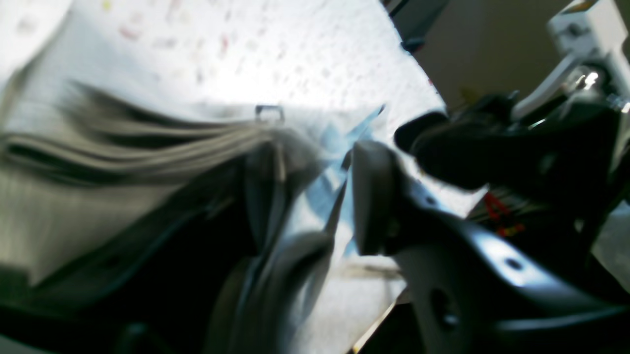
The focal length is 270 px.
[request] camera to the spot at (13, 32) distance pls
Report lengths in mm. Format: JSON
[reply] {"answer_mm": 142}
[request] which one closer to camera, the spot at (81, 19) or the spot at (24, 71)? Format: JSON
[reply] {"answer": "spot at (24, 71)"}
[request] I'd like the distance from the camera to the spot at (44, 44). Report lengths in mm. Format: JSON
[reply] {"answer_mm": 151}
